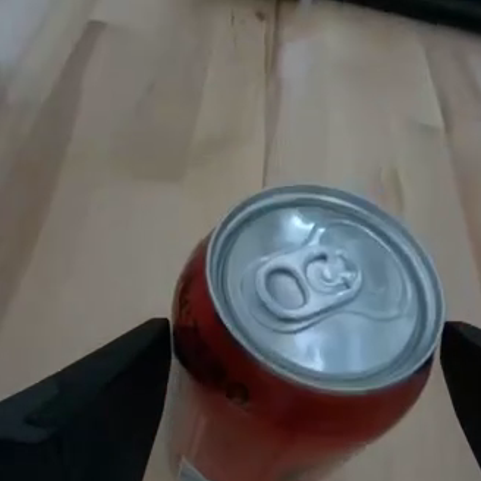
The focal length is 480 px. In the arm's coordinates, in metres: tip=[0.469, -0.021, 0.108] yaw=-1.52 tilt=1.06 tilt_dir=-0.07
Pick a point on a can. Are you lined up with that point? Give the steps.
Can: pixel (307, 305)
Going straight down, the gripper lands at: (319, 347)
Gap right in the picture ≈ -0.006 m
Gap up in the picture ≈ 0.000 m
Picture right, in the arm's axes = (cos(yaw), sin(yaw)) = (cos(-1.52), sin(-1.52)) = (0.051, -0.999)
Picture up, in the arm's axes = (-sin(yaw), cos(yaw)) = (0.999, 0.051)
Move = gap right × picture right + gap up × picture up = -0.006 × (0.051, -0.999) + 0.000 × (0.999, 0.051) = (0.000, 0.006) m
Target = tip + move = (0.469, -0.021) + (0.000, 0.006) = (0.469, -0.015) m
Length of the move = √(0.000² + 0.006²) = 0.006 m
Lined up (within 0.02 m)? 0.006 < 0.02, so yes
